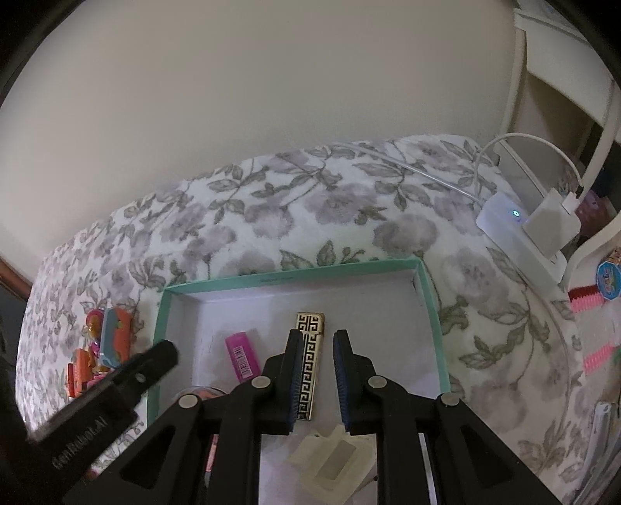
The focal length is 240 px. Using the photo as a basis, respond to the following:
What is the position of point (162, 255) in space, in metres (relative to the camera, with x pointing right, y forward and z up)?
(-0.183, 0.244, 0.023)

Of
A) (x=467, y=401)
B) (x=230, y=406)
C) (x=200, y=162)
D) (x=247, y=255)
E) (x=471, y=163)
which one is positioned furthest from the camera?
(x=200, y=162)

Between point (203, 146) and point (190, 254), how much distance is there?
198 millimetres

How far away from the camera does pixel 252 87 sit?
9.65 inches

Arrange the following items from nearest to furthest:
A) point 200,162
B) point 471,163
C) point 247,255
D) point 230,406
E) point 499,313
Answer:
1. point 230,406
2. point 499,313
3. point 247,255
4. point 471,163
5. point 200,162

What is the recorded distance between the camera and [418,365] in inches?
6.17

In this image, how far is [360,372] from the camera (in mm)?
89

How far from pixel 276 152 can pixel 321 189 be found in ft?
0.44

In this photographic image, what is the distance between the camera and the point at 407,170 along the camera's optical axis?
0.26 metres

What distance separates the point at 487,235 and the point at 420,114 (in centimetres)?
22.3

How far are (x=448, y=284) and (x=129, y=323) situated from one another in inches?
13.34

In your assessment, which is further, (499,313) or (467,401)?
(499,313)

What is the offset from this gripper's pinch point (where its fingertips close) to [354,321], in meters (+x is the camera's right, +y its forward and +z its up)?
(0.030, 0.053, -0.001)

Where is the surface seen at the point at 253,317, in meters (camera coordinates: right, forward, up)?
(-0.053, 0.198, -0.037)

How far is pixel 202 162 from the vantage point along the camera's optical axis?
13.05 inches

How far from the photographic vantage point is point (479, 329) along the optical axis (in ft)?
0.53

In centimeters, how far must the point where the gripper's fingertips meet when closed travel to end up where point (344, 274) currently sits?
7.0

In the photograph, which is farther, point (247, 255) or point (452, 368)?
point (247, 255)

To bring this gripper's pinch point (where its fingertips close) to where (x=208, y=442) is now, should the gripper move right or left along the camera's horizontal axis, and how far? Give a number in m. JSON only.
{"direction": "left", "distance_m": 0.038}

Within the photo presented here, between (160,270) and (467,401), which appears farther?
(160,270)

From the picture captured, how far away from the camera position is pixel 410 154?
276 mm

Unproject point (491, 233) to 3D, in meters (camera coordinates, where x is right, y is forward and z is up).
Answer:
(0.183, 0.195, 0.042)

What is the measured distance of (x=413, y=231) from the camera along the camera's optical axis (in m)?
0.22

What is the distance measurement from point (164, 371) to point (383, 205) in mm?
241

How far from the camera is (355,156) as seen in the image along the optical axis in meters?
0.29

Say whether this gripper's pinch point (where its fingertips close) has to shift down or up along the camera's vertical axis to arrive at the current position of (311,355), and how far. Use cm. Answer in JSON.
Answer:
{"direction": "down", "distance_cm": 2.1}

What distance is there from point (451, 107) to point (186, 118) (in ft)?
1.35
